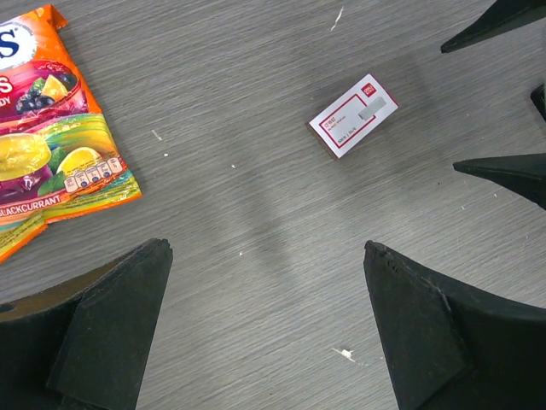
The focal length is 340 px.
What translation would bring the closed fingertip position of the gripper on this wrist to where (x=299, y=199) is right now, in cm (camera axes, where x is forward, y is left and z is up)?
(13.8, -2.5, 2.5)

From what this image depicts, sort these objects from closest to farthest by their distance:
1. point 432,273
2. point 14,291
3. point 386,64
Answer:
point 432,273
point 14,291
point 386,64

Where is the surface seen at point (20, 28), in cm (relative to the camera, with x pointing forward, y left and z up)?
(23.9, 18.2, 12.8)

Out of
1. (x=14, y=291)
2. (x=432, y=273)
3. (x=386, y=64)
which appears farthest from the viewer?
(x=386, y=64)

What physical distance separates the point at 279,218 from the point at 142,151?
0.125 metres

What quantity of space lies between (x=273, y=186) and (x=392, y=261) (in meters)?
0.176

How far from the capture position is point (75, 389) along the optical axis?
78mm

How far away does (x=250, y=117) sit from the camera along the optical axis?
0.931 feet

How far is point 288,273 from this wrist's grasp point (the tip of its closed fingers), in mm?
142

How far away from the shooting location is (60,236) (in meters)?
0.265

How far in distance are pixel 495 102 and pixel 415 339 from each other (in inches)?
11.79

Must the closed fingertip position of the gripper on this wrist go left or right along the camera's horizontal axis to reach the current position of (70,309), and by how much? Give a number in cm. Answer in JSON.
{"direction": "left", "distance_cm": 4.3}

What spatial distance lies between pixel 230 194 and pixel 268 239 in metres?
0.049

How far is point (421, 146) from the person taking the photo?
0.983 feet

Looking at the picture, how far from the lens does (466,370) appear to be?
2.88 inches

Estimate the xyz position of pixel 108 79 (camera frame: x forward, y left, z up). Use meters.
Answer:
(0.272, 0.135, 0.104)

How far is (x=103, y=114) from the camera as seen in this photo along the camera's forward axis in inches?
10.65

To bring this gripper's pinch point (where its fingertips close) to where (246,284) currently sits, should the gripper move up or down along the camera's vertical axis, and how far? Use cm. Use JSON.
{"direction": "down", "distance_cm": 4.6}

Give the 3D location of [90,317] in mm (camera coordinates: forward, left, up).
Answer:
(84, 46, -28)

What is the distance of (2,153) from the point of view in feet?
0.768

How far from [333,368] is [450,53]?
30.2cm

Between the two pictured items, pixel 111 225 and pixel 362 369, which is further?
pixel 362 369

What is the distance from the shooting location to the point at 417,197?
29.8cm

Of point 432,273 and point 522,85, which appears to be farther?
point 522,85

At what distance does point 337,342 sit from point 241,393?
9.1 centimetres

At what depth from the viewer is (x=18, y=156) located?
0.237m

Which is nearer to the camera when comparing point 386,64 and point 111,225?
point 111,225
